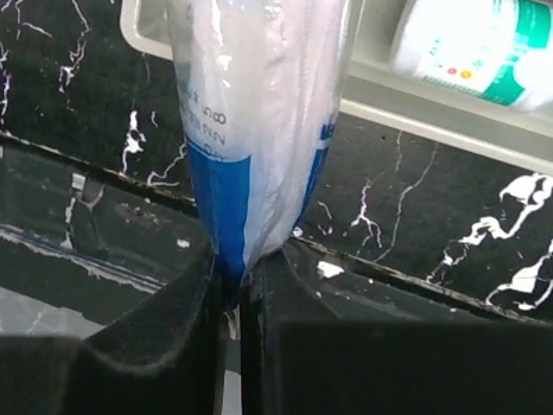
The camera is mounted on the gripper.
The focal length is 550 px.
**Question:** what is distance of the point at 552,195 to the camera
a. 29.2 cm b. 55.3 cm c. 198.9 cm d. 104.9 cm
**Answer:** a. 29.2 cm

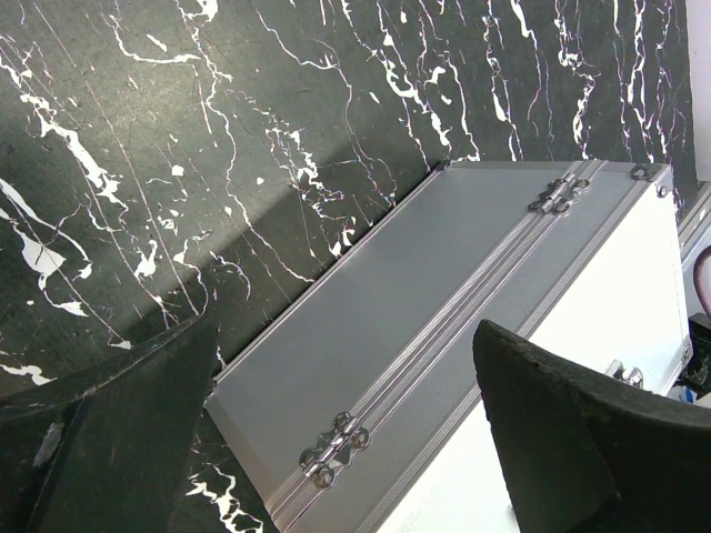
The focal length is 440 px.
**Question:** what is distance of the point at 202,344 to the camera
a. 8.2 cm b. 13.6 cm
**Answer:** b. 13.6 cm

